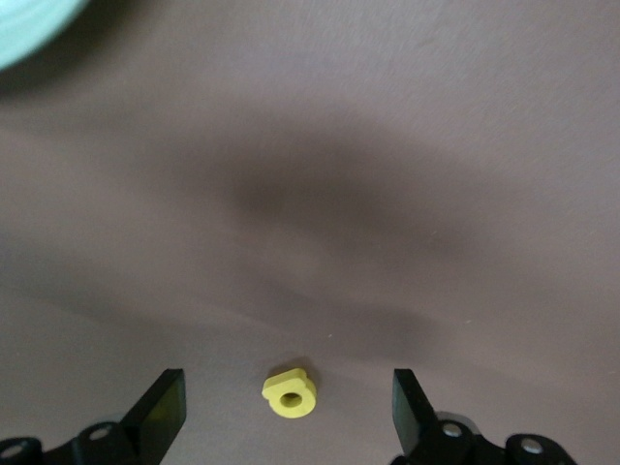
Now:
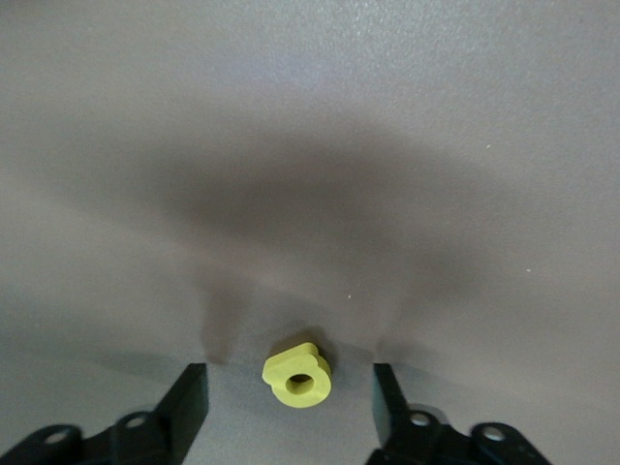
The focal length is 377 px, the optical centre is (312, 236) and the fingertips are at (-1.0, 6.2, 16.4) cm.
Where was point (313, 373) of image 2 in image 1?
[302, 392]
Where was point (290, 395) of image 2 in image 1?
[283, 408]
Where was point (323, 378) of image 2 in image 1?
[308, 396]
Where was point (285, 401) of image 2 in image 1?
[279, 412]
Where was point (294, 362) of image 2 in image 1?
[287, 384]
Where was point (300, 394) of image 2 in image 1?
[291, 408]
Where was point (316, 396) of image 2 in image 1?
[304, 409]
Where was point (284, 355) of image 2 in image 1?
[279, 377]
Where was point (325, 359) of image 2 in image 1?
[312, 381]
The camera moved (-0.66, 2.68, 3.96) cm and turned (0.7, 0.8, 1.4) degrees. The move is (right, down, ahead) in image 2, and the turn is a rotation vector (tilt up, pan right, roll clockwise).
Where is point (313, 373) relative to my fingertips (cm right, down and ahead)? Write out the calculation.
Same point in image 1: (302, 392)
Lens distortion: small
With the camera's turn undone = (302, 392) rotated by (-0.7, -0.8, -1.4) degrees = (301, 398)
Disparity in y = 398 - 373 = 25 px
Pixels from centre = 398 - 236 = 162 px
Depth = (focal length × move down - pixels from centre × move ahead) / disparity = (377 × 2.68 - 162 × 3.96) / 25 = (1010.36 - 641.52) / 25 = 368.84 / 25 = 14.8 cm
Right of the camera = (x - centre x) × depth / focal length = (313 - 312) × 14.8 / 377 = 0.0 cm
Down from the camera = (y - centre y) × depth / focal length = (373 - 236) × 14.8 / 377 = 5.4 cm
Offset = (right, down, depth) - fingertips = (0.0, 5.4, 14.8) - (-1.0, 6.2, 16.4) = (1.0, -0.8, -1.6) cm
If I closed now, would that point be between the fingertips? yes
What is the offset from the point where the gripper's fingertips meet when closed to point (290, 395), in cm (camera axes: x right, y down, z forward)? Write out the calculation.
Same point in image 1: (283, 408)
Lens distortion: small
With the camera's turn undone = (283, 408) rotated by (-0.7, -0.8, -1.4) degrees = (282, 415)
Disparity in y = 415 - 395 = 20 px
Pixels from centre = 415 - 236 = 179 px
Depth = (focal length × move down - pixels from centre × move ahead) / disparity = (377 × 2.68 - 179 × 3.96) / 20 = (1010.36 - 708.84) / 20 = 301.52 / 20 = 15.1 cm
Right of the camera = (x - centre x) × depth / focal length = (290 - 312) × 15.1 / 377 = -0.9 cm
Down from the camera = (y - centre y) × depth / focal length = (395 - 236) × 15.1 / 377 = 6.4 cm
Offset = (right, down, depth) - fingertips = (-0.9, 6.4, 15.1) - (-1.0, 6.2, 16.4) = (0.1, 0.2, -1.3) cm
If I closed now, would that point be between the fingertips? yes
